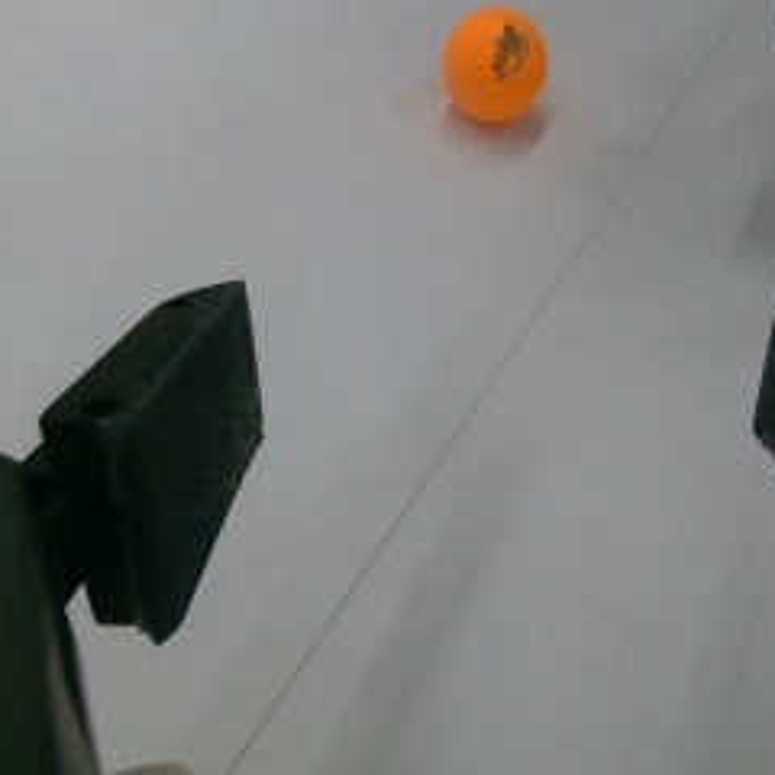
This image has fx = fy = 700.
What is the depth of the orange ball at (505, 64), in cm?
25.8
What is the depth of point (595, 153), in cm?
27.8
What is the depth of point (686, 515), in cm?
19.4
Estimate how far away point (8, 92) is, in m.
0.266
